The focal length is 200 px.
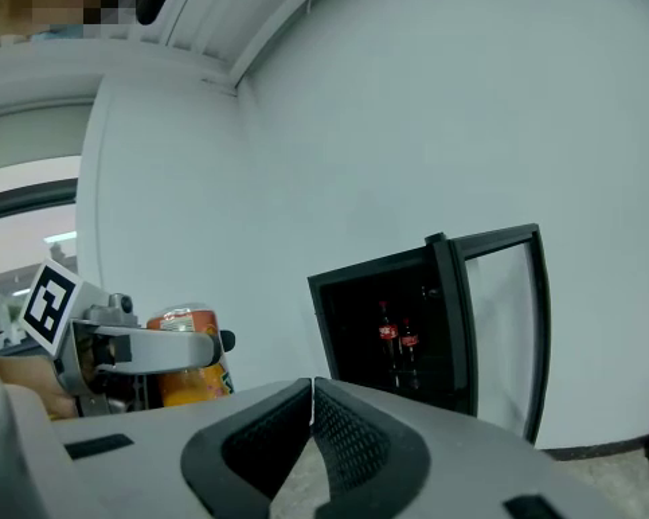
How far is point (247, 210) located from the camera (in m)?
1.140

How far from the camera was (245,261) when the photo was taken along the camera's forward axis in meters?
1.058

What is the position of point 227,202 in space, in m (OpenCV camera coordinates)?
(-0.542, -0.329, 1.063)

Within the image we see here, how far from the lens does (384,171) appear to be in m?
0.786

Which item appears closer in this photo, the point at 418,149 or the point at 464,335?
the point at 464,335

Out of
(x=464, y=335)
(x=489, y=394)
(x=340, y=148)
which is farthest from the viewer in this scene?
(x=340, y=148)

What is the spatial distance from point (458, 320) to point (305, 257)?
810 mm

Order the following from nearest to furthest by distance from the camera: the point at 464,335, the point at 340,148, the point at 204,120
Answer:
the point at 464,335, the point at 340,148, the point at 204,120

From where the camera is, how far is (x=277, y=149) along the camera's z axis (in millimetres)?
1119

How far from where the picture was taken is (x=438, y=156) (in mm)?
654

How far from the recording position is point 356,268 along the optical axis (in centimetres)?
48.5

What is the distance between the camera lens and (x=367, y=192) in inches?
32.99

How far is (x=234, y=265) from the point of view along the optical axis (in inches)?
39.78

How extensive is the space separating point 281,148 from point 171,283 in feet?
3.058

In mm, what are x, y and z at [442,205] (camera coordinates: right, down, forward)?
(422, -198, 665)

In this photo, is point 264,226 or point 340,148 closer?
point 340,148

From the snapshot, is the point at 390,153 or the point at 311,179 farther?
the point at 311,179

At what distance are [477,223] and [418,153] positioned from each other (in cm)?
33.5

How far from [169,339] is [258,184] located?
125.7 cm

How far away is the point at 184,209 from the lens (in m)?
0.889

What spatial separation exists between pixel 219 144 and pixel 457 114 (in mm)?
1257

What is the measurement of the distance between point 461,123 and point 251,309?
1.235m

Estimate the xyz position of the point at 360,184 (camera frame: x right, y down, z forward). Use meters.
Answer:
(0.158, -0.323, 0.853)
